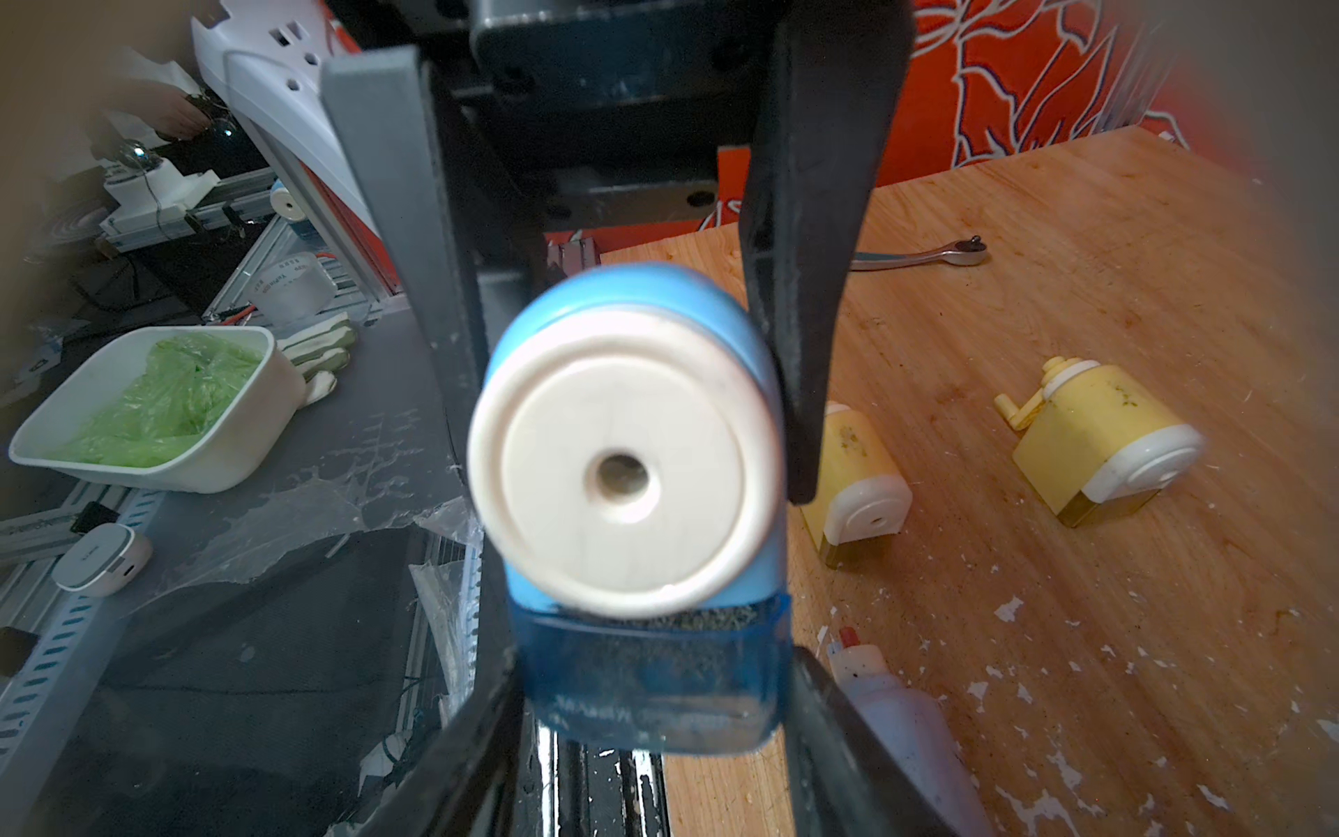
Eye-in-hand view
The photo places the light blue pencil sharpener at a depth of 7 cm.
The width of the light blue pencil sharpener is 5 cm.
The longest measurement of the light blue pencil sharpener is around 8 cm.
